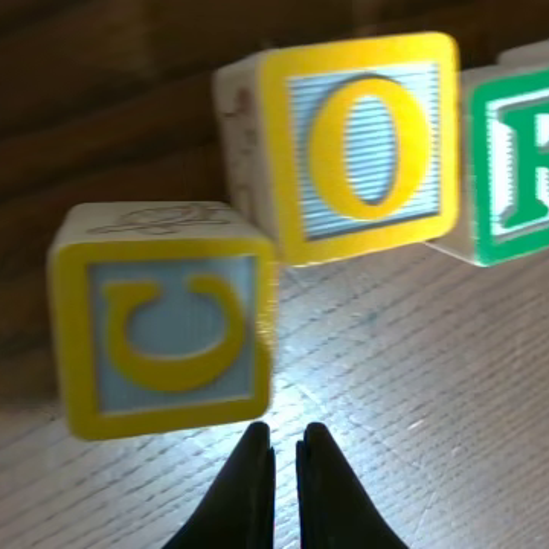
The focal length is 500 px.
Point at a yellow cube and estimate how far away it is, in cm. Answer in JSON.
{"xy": [337, 122], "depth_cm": 6.8}
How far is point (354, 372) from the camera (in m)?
0.119
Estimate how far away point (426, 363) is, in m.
0.125
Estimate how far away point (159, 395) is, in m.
0.071
